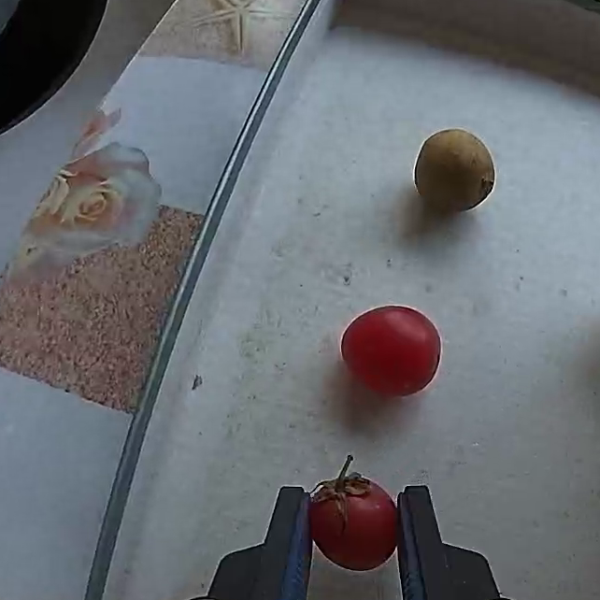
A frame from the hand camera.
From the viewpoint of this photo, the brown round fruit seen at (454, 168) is 0.150 m away.
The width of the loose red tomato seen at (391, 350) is 0.024 m.
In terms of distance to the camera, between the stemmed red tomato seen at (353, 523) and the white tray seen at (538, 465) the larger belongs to the white tray.
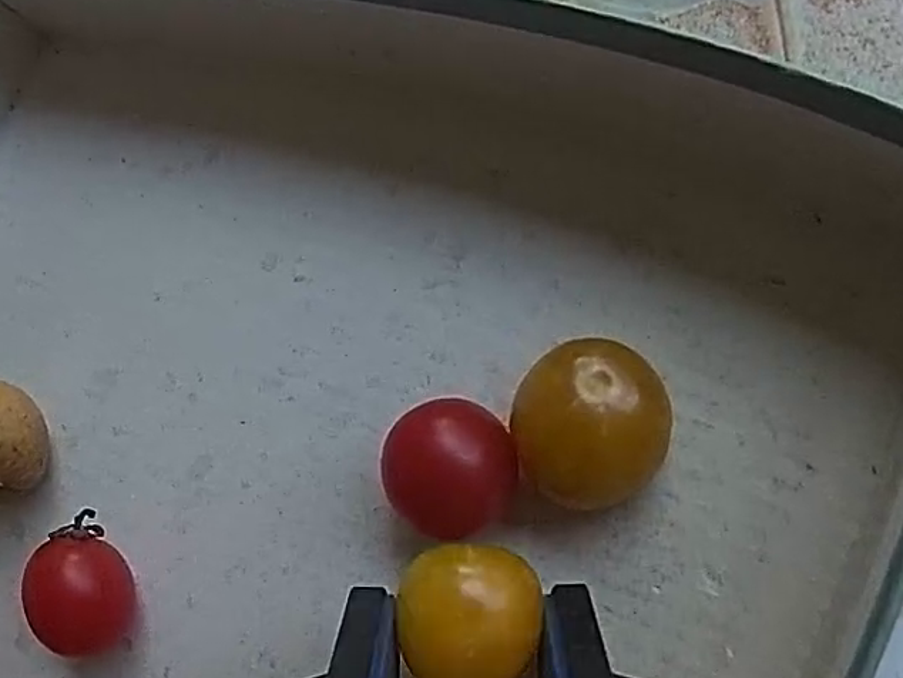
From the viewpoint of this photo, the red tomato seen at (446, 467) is 0.119 m away.
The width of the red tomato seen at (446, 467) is 0.020 m.
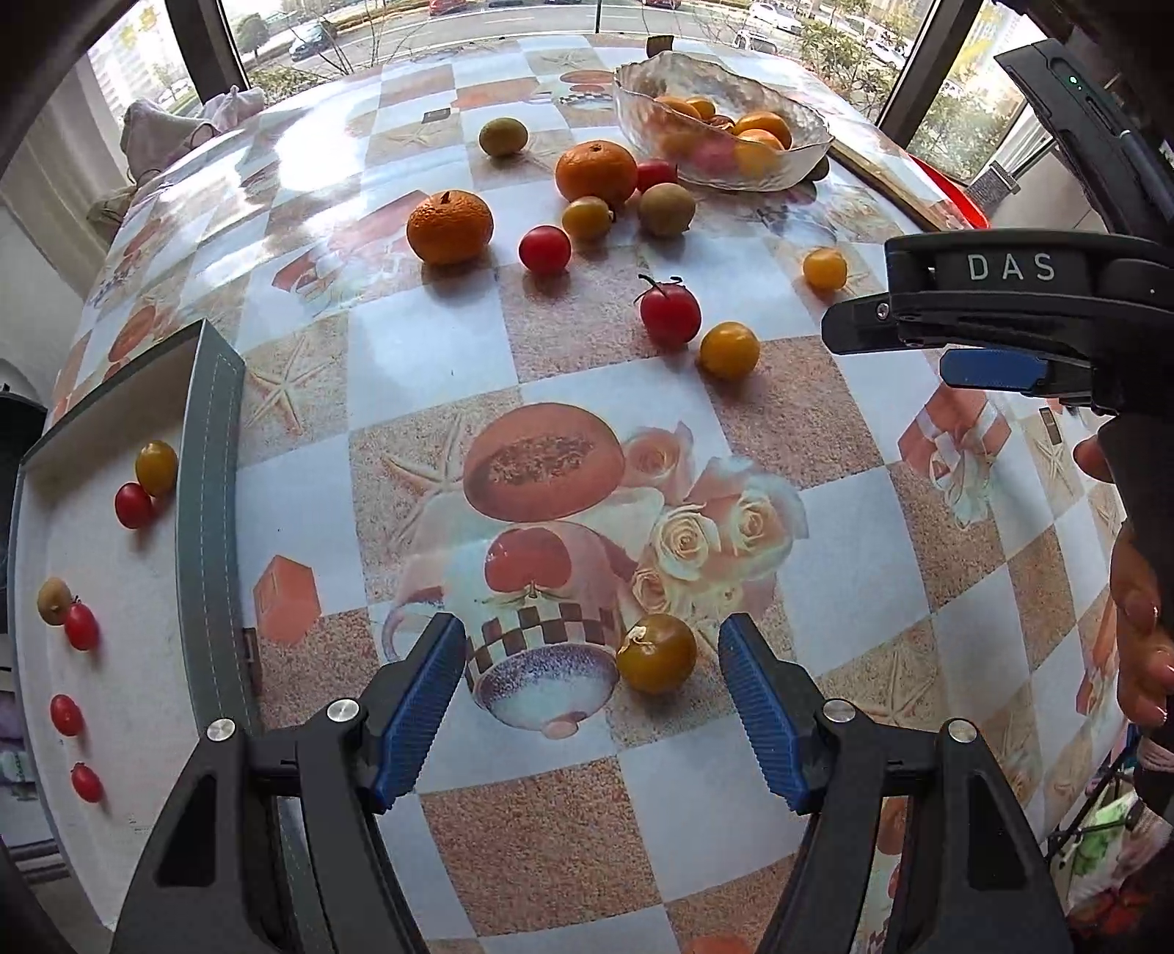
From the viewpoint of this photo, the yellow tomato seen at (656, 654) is 0.114 m away.
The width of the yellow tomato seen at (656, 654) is 0.023 m.
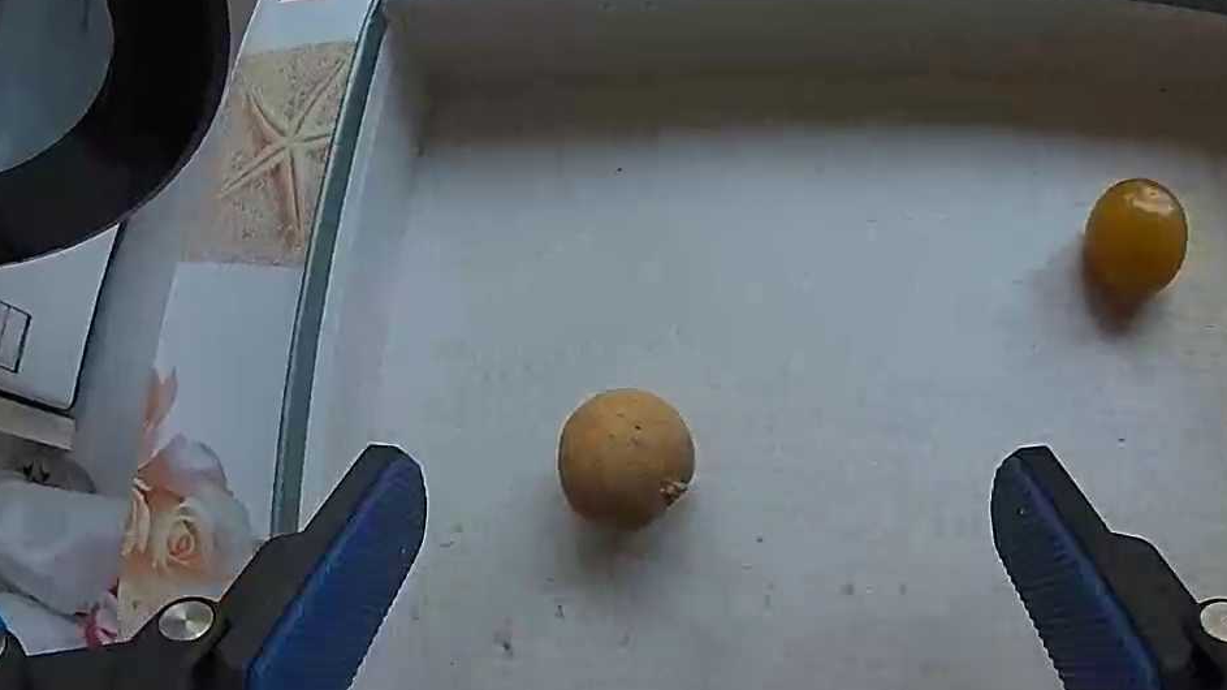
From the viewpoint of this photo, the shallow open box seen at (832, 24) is 0.166 m away.
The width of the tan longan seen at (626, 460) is 0.024 m.
